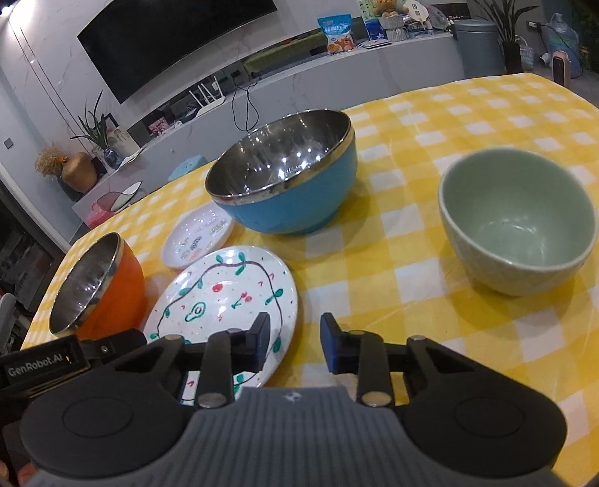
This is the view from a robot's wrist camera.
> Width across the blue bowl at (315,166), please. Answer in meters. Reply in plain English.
Measured across, the blue bowl at (315,166) comes to 0.100 meters.
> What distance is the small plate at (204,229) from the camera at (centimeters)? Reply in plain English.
The camera is separated from the small plate at (204,229) by 29.4 centimeters.
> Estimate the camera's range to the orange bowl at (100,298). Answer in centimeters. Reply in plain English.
From the lens, the orange bowl at (100,298) is about 18.2 centimeters away.
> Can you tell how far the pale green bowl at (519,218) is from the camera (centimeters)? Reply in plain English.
The pale green bowl at (519,218) is at a depth of 13.6 centimeters.
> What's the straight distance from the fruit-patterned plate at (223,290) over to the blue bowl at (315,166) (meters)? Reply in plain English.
Measured in 3D, the distance from the fruit-patterned plate at (223,290) to the blue bowl at (315,166) is 0.117 meters.
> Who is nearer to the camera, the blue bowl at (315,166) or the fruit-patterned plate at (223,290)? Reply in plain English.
Checking the blue bowl at (315,166) against the fruit-patterned plate at (223,290), the one with less depth is the blue bowl.
